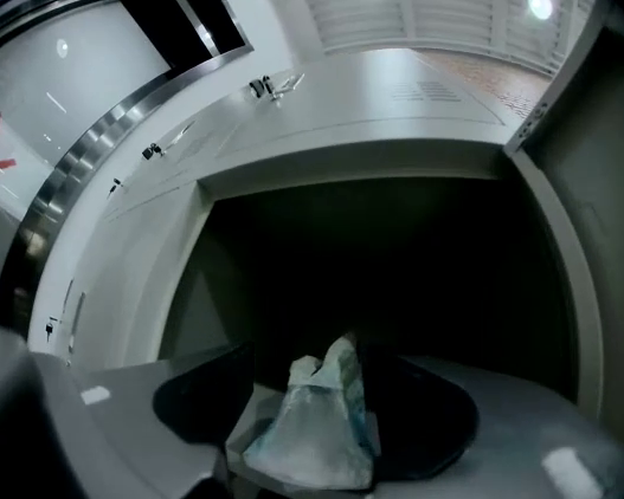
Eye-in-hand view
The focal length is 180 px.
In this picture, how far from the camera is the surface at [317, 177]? approx. 12.7 cm
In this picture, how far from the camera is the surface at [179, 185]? approx. 16.3 cm
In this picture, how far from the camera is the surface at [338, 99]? approx. 15.2 cm
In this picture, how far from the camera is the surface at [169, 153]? approx. 26.8 cm
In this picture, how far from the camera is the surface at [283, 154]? approx. 12.2 cm
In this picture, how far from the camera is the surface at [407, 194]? approx. 12.5 cm
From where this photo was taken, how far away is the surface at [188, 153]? approx. 21.1 cm
